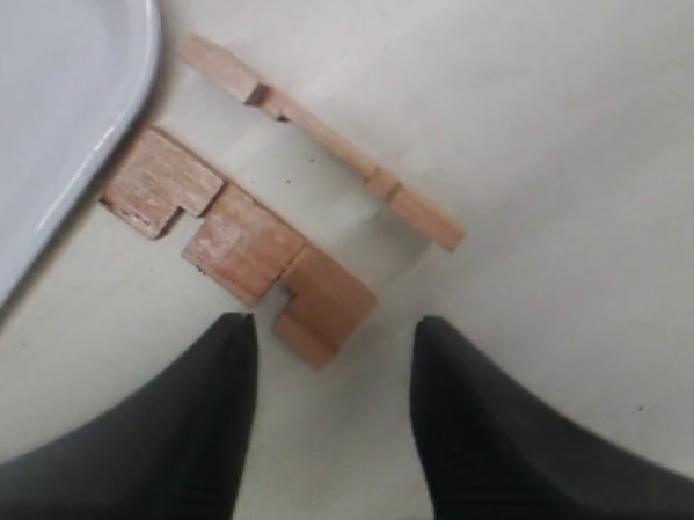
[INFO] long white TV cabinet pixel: long white TV cabinet not visible
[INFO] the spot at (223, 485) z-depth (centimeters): 9.6
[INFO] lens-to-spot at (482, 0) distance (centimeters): 13.9
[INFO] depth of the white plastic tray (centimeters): 14.7
